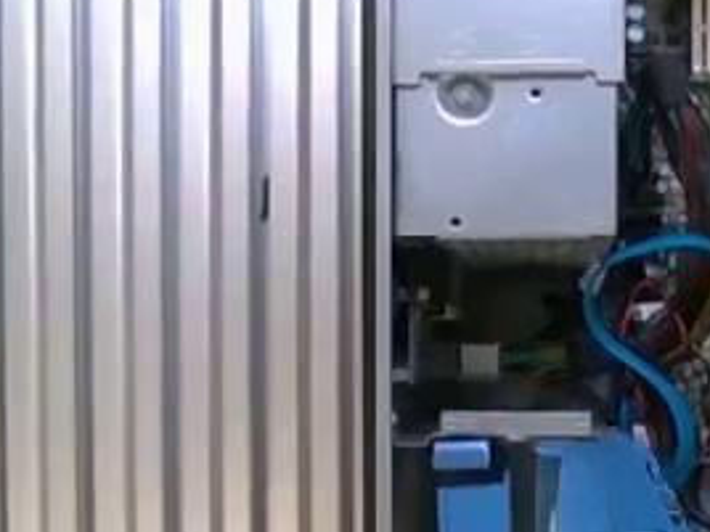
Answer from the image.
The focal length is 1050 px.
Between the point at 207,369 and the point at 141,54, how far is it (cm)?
14.0
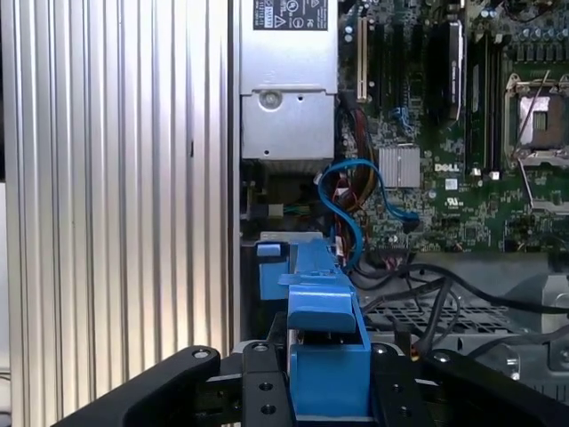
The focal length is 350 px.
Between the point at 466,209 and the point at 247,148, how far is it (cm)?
27.2
